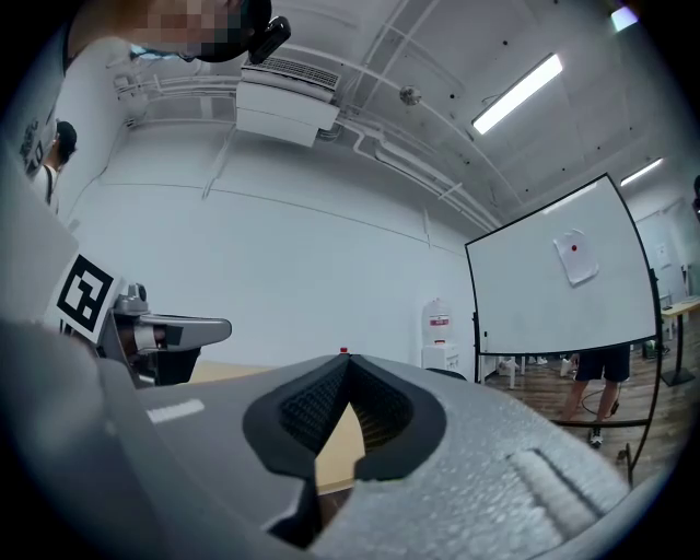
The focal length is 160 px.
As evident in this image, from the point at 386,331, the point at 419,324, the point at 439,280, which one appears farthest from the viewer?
the point at 439,280

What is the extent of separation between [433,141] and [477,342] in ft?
7.904

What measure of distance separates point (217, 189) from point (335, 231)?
111.5cm

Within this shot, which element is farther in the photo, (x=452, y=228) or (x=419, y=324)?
(x=452, y=228)

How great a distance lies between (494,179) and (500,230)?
2565 millimetres

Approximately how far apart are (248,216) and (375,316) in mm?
1358

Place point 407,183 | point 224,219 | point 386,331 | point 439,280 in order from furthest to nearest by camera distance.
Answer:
point 407,183 → point 439,280 → point 386,331 → point 224,219

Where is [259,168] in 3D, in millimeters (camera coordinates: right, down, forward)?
(-871, -1018, 1284)

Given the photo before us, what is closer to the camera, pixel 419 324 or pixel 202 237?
pixel 202 237

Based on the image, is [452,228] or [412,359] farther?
[452,228]

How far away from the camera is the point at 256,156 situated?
129.6cm

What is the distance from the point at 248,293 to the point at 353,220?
112.4cm

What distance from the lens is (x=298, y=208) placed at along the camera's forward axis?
1.354 meters

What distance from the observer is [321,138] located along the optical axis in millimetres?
1379

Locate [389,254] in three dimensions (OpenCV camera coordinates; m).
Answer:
(0.387, -0.227, 1.651)

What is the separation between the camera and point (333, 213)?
148.7 centimetres

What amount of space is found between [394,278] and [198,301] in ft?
5.381

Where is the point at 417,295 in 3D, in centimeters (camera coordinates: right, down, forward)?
(69.0, 20.4, 167.5)

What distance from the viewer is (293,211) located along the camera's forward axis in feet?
4.364

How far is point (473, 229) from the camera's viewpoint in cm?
272.0

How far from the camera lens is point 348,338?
1272mm

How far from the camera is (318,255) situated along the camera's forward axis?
133.6 centimetres

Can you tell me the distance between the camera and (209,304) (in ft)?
3.017

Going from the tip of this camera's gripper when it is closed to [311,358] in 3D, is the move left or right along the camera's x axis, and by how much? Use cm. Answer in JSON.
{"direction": "left", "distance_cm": 29.1}

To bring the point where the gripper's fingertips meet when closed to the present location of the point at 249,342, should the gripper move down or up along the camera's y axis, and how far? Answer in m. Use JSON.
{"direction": "down", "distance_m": 0.399}

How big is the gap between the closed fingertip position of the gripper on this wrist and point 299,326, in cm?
114.7

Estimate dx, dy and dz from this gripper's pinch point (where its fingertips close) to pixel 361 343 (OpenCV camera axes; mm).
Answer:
(86, 504, 1199)
